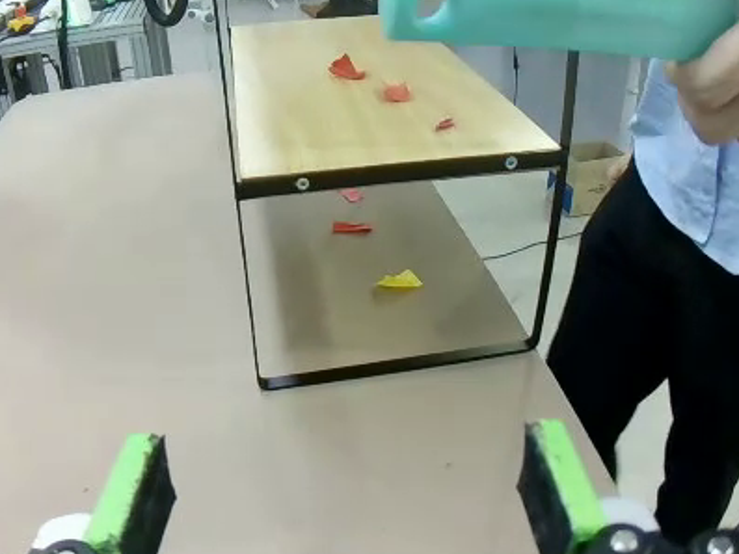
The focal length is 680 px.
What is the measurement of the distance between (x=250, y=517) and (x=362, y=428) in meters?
0.09

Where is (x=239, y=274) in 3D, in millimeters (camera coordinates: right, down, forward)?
(-111, -2, 574)

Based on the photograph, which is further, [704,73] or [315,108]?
[315,108]

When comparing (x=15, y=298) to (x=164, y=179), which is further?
(x=164, y=179)

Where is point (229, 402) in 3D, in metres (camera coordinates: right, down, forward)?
(-0.092, 0.085, 0.443)

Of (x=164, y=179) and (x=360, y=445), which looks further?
(x=164, y=179)

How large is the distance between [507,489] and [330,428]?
117 mm

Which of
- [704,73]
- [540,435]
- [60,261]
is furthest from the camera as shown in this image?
[60,261]

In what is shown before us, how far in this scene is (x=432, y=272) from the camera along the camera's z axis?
0.56 metres

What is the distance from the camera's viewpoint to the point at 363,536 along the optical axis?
1.138 ft

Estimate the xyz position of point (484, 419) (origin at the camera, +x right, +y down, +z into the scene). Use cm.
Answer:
(7.3, 8.8, 41.4)

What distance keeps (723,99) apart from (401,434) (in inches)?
10.85

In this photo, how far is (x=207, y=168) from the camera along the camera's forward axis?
2.522 ft

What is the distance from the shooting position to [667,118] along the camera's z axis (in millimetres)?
569

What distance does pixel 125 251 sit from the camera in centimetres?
62.4

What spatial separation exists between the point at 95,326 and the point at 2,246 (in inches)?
9.01

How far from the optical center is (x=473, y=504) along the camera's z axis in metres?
0.36

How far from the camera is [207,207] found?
68.3 centimetres

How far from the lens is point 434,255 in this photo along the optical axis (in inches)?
22.72

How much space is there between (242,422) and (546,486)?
330 mm

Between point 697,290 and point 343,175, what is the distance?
16.07 inches

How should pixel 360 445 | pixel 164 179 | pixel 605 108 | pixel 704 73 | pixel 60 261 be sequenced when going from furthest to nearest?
pixel 605 108, pixel 164 179, pixel 60 261, pixel 360 445, pixel 704 73

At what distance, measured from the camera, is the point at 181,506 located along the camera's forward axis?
0.37 metres
